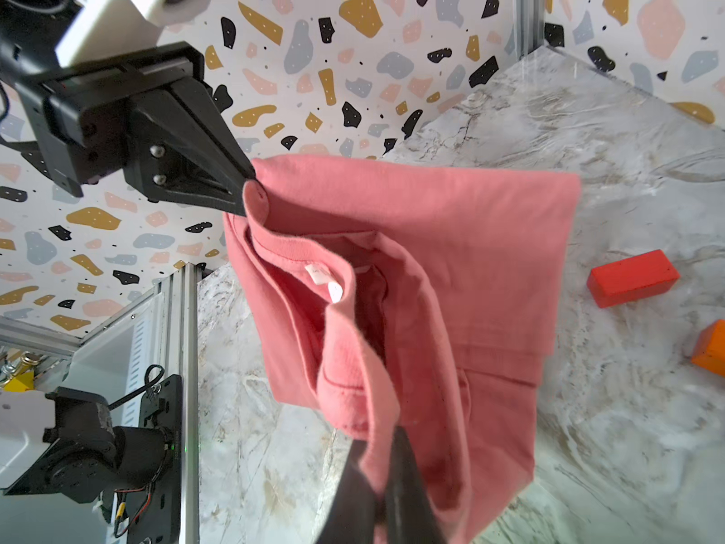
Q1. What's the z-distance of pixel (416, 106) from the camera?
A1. 0.538 meters

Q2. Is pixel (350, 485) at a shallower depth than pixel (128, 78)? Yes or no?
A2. yes

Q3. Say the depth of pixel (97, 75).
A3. 0.153 meters

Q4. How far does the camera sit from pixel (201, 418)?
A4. 0.435 meters

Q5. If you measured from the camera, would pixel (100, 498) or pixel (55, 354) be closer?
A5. pixel (100, 498)

